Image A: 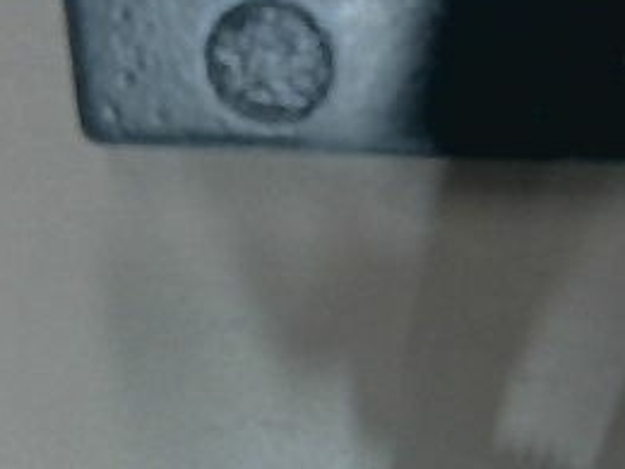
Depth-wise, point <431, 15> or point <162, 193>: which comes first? point <431, 15>
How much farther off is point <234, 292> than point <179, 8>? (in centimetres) 2.6
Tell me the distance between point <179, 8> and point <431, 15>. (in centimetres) 2.7
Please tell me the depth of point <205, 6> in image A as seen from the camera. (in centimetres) 12.3
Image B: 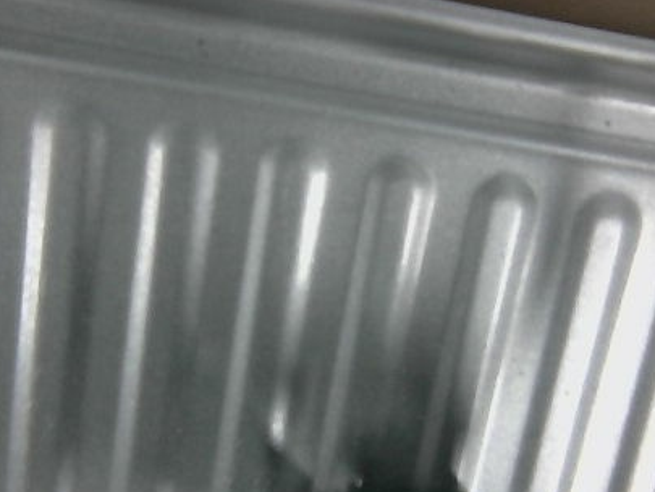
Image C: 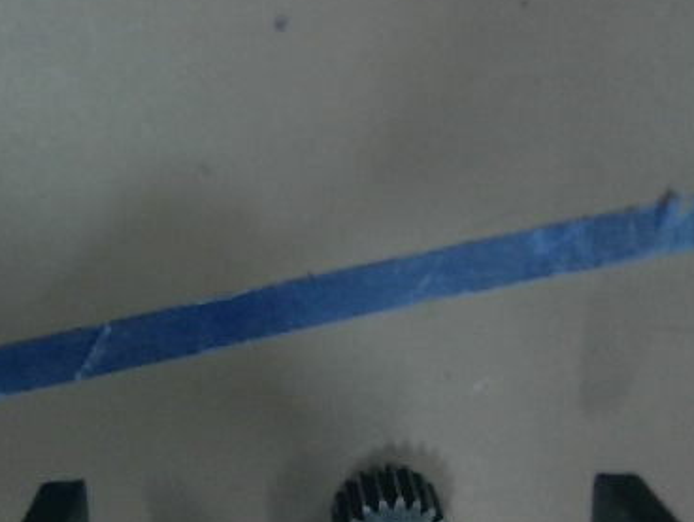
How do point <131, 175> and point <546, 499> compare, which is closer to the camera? point <131, 175>
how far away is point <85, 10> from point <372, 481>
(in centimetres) 10.2
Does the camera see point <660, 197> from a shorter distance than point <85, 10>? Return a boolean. False
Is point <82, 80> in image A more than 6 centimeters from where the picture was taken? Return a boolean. True
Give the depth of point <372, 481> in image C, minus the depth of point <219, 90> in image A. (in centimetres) 4.8
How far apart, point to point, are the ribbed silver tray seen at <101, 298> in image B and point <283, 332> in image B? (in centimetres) 3.5
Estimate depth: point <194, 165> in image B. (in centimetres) 13.9
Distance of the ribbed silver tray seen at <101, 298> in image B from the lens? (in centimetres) 14.2
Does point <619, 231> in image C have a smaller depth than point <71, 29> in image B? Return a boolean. False
